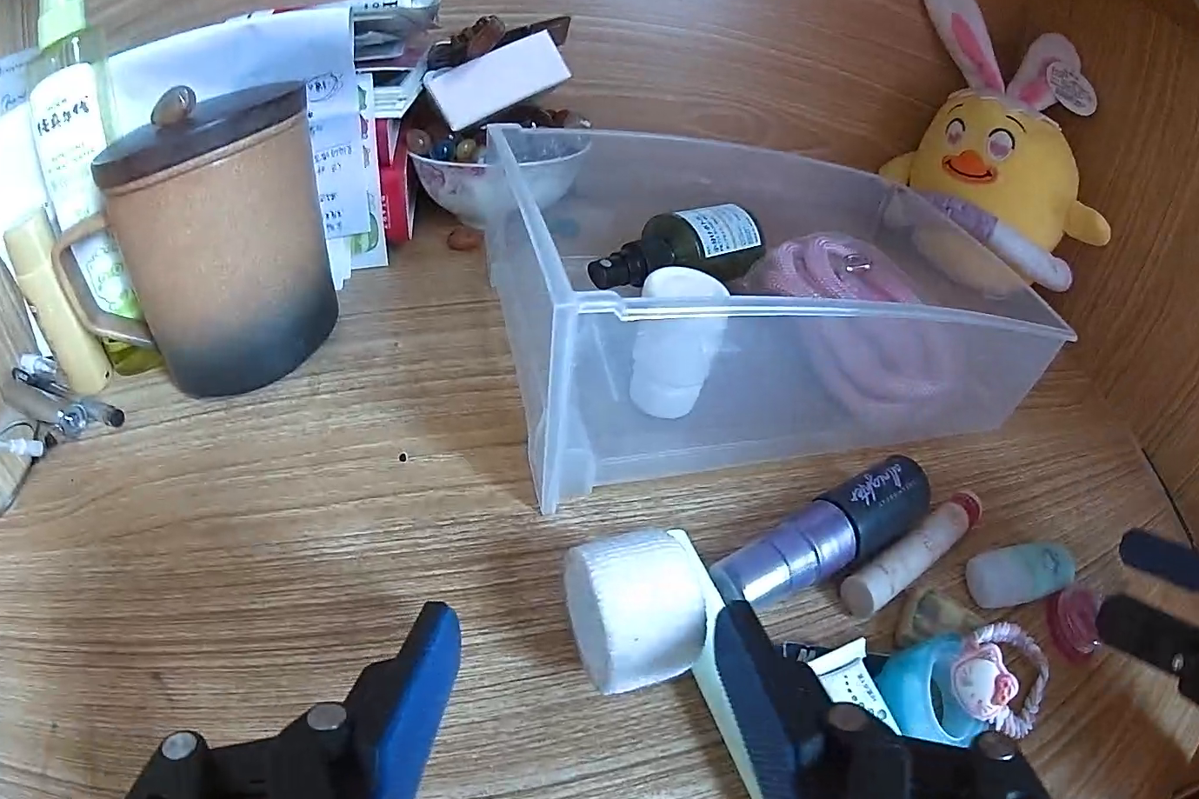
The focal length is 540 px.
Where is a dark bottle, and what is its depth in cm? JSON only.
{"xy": [721, 243], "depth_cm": 22.4}
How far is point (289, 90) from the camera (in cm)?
12.5
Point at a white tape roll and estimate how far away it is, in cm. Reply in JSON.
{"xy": [634, 596], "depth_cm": 11.2}
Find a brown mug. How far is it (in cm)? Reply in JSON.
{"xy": [214, 216], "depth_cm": 12.7}
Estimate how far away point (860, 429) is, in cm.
19.1
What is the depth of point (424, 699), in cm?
8.5
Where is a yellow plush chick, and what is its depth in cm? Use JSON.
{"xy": [991, 153], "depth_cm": 25.1}
